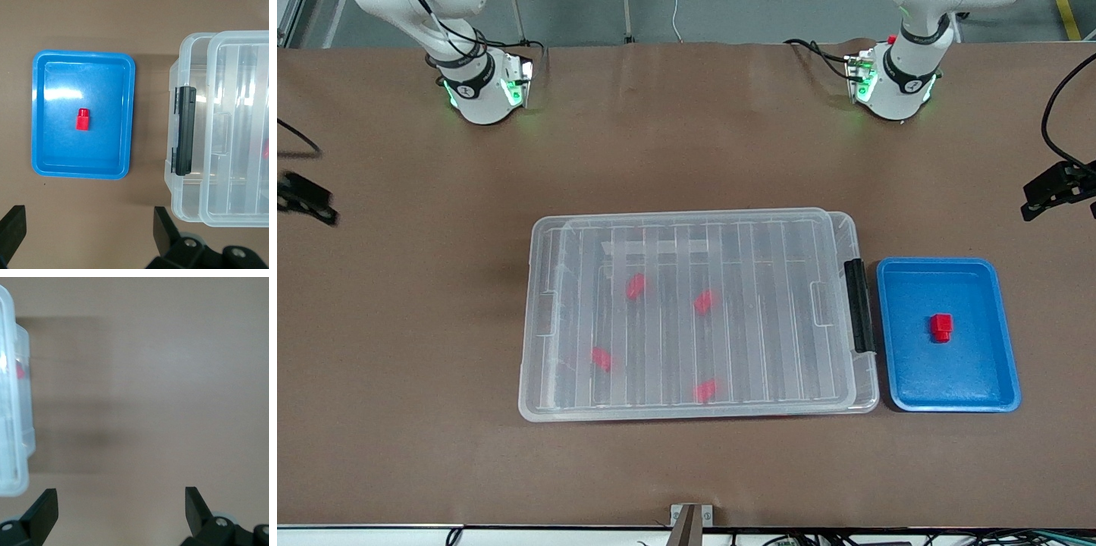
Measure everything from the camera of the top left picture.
L/R of the red block seen at (83, 119) w.r.t. gripper = Left.
L/R of the latch seen at (184, 129) w.r.t. gripper = Right.
the red block seen at (83, 119) ahead of fingertips along the tool axis = 0.41 m.
the latch seen at (184, 129) forward distance from tips along the approach axis = 0.27 m.
